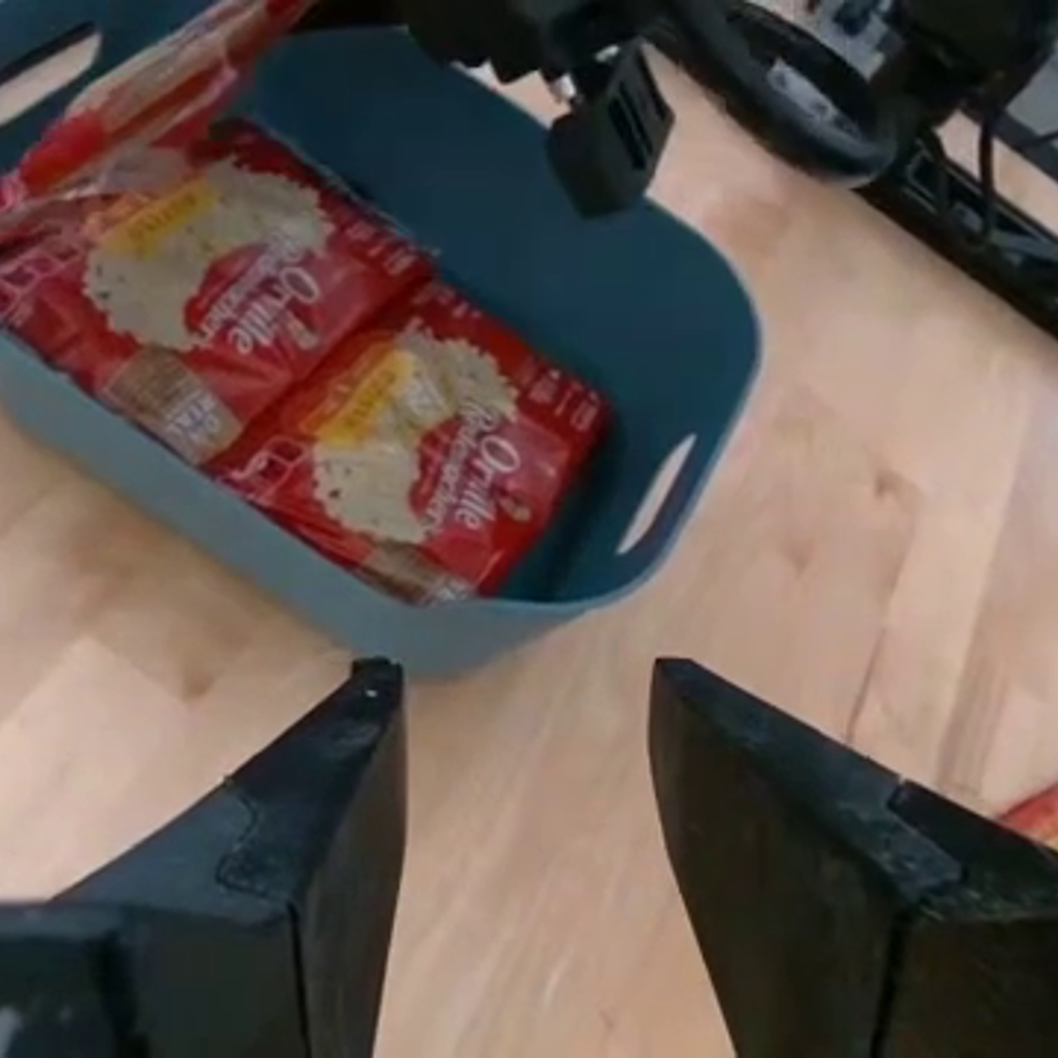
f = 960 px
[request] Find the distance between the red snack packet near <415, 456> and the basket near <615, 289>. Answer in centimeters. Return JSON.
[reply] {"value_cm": 10.8}
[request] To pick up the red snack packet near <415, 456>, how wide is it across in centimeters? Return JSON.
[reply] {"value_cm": 10.2}
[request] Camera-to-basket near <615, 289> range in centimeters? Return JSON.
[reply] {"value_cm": 37.9}
